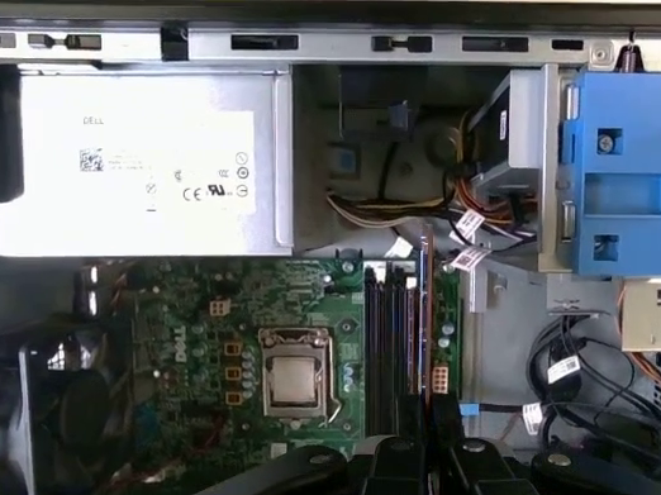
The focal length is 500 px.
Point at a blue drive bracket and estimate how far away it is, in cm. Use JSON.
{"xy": [619, 144], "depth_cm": 20.3}
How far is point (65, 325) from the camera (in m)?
0.257
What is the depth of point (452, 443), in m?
0.125
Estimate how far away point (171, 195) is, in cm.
21.4
